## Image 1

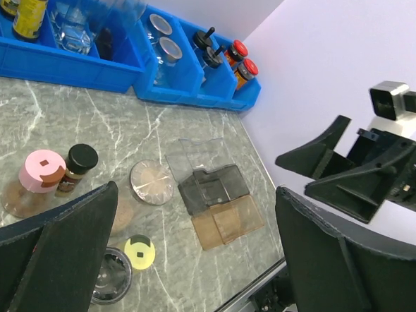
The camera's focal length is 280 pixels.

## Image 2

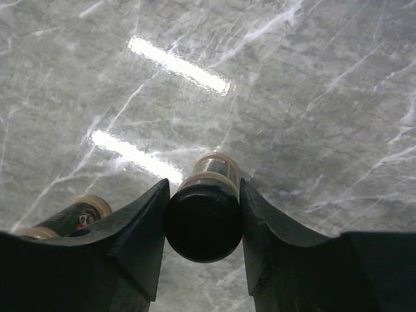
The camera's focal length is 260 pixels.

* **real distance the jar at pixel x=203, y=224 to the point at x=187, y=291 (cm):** 16
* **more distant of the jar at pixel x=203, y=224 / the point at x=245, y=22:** point at x=245, y=22
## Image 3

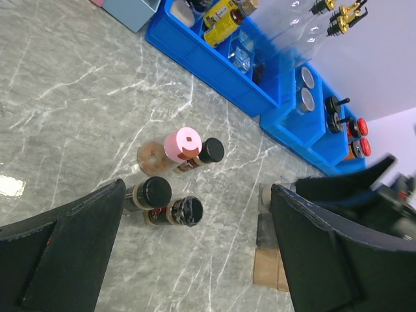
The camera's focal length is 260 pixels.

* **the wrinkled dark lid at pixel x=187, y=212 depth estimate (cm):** 34
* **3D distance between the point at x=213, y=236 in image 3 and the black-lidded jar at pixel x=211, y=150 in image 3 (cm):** 19
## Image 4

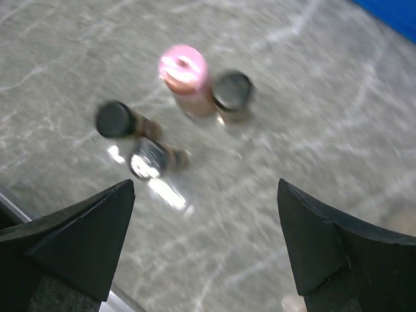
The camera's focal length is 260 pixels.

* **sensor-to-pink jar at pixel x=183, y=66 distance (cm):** 25
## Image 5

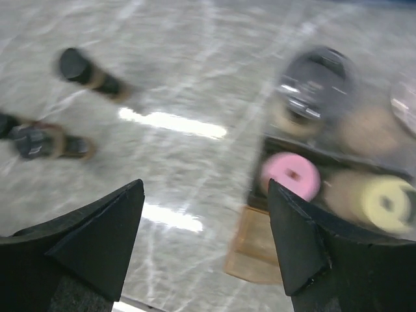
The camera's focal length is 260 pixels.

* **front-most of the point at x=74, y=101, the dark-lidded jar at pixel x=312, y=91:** dark-lidded jar at pixel x=312, y=91
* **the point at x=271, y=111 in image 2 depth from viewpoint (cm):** 22
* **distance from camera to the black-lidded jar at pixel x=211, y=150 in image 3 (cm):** 40
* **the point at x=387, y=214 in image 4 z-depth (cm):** 33
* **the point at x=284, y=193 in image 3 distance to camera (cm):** 12
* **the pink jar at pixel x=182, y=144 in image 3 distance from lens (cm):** 36
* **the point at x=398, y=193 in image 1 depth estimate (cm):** 34
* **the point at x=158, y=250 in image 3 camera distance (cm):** 42
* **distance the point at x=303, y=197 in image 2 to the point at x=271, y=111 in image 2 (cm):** 8
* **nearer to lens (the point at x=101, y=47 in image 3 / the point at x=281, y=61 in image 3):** point at x=101, y=47 in image 3
